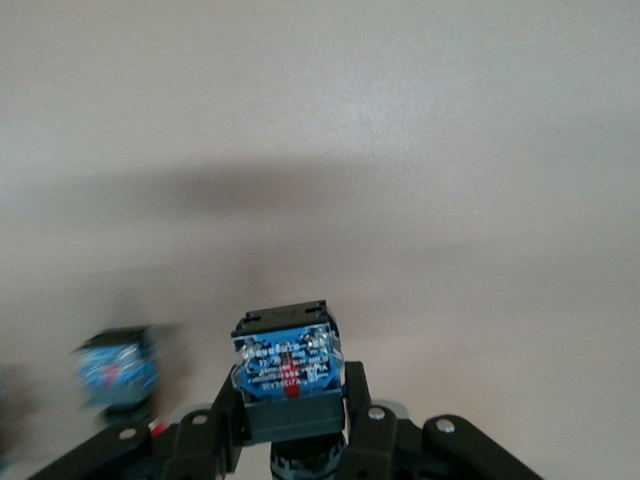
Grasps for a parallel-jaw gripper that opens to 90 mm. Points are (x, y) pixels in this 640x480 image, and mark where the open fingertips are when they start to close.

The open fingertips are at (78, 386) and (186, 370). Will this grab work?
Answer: Yes

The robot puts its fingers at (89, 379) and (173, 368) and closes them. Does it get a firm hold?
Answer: Yes

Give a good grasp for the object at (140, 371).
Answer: [[113, 308], [135, 421]]

